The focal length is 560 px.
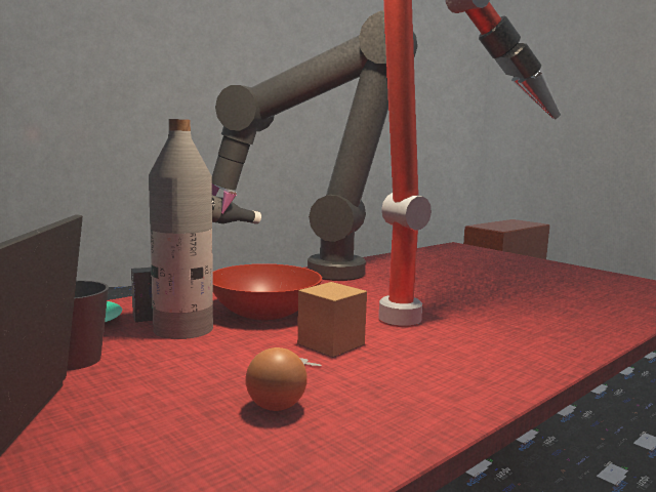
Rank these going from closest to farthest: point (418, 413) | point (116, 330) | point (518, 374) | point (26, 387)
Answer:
point (26, 387)
point (418, 413)
point (518, 374)
point (116, 330)

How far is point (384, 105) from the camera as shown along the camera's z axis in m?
1.106

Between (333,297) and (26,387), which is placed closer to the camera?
(26,387)

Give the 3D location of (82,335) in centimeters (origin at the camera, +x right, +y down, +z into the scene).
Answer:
(-30.1, 11.0, 68.2)

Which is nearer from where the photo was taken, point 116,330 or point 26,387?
point 26,387

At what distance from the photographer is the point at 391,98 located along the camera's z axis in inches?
32.56

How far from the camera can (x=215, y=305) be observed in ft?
3.166

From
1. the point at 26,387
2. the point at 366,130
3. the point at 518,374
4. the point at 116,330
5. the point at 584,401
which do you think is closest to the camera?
the point at 26,387

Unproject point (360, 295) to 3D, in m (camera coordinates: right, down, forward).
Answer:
(0.045, 0.070, 0.780)

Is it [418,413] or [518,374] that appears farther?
[518,374]

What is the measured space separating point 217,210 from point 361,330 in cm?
57.9

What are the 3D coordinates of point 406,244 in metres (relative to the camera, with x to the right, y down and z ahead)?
(0.123, -0.002, 0.872)

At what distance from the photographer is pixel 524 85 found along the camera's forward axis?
1.002 m

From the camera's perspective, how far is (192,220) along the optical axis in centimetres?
77.8

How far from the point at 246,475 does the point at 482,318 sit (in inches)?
22.43

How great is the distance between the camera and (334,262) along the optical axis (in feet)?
3.829

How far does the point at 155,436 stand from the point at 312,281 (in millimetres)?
463

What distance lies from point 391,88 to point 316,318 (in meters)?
0.354

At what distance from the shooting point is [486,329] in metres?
0.887

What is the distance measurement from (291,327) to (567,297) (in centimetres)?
56.8

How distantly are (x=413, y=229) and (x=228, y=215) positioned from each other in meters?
0.549

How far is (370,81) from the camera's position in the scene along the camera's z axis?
3.571ft

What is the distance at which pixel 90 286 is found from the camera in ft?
2.428
